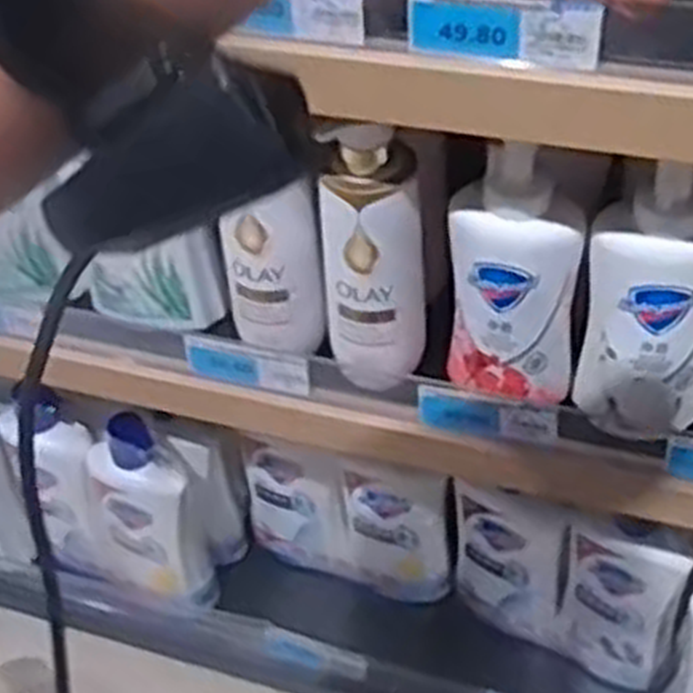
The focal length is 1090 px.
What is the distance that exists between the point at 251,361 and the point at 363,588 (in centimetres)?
42.8

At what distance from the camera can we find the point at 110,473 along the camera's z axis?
102.0cm

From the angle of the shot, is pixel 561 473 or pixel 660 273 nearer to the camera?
pixel 660 273

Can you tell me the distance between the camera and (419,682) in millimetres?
1063

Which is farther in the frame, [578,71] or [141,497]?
[141,497]

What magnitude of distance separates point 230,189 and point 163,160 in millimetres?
18

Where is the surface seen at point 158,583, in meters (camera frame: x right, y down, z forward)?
(-0.189, 0.239, 1.112)

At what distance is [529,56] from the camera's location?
551 millimetres

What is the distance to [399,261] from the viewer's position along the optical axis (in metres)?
0.735

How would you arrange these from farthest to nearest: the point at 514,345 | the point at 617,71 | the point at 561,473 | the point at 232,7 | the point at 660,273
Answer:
the point at 561,473
the point at 514,345
the point at 660,273
the point at 617,71
the point at 232,7

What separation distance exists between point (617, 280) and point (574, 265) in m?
0.029

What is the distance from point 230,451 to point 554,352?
0.432 metres

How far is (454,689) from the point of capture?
105.2 centimetres

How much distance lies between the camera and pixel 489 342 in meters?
0.748

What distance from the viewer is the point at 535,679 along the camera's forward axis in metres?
1.090

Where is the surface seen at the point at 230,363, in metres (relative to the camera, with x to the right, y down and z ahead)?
(-0.088, 0.012, 0.835)

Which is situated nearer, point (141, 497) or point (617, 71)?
point (617, 71)

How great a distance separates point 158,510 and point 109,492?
54 mm

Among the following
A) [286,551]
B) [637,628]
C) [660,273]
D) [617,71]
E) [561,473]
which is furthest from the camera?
[286,551]

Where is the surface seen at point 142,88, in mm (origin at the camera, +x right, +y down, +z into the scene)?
(-50, -63, 264)

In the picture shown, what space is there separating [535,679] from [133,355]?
515 mm

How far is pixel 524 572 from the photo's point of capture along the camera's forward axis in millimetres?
1012

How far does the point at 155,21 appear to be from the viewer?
25.6cm
